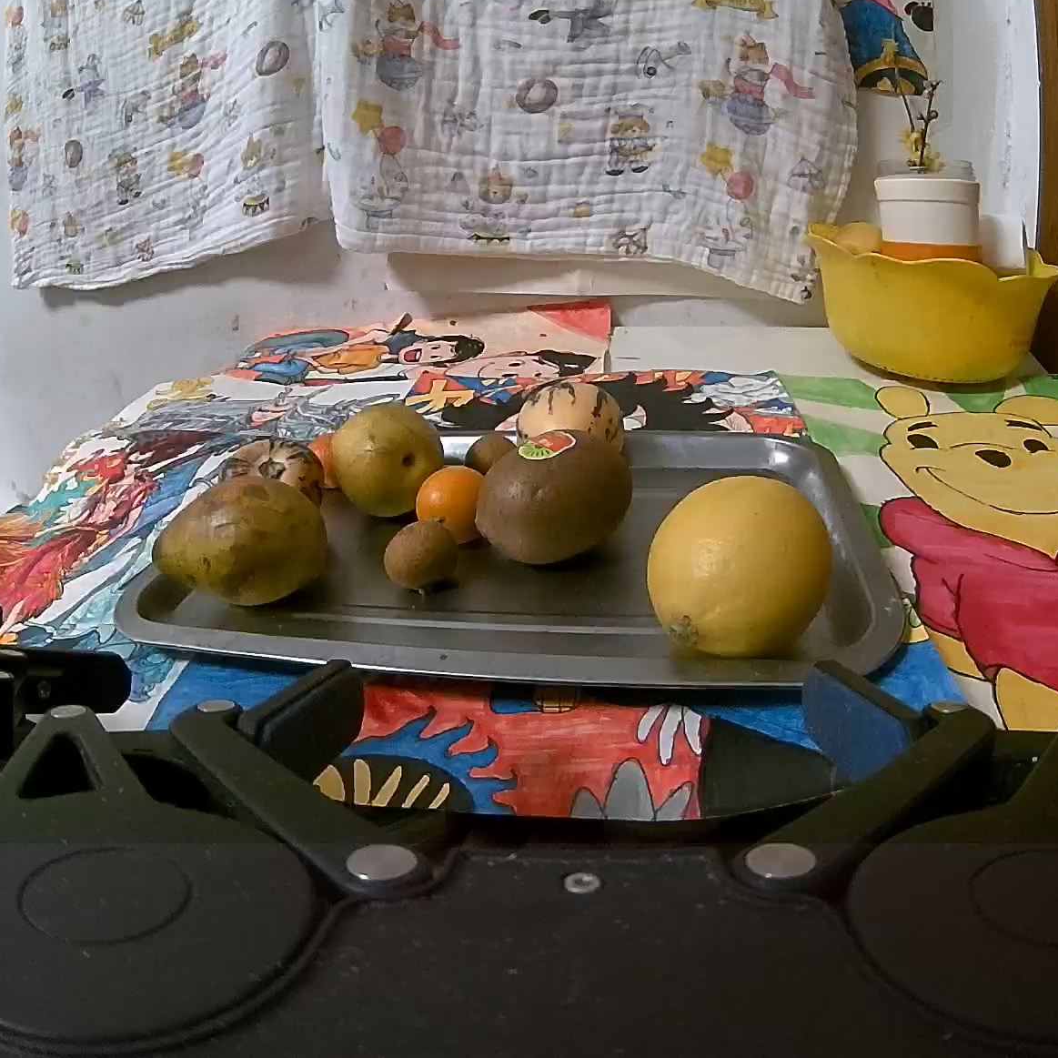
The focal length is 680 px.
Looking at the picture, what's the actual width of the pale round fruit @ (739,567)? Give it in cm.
5.5 cm
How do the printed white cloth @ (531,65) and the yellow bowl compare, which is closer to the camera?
the yellow bowl
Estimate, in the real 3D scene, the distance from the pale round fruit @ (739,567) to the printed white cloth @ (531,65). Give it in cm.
51.1 cm
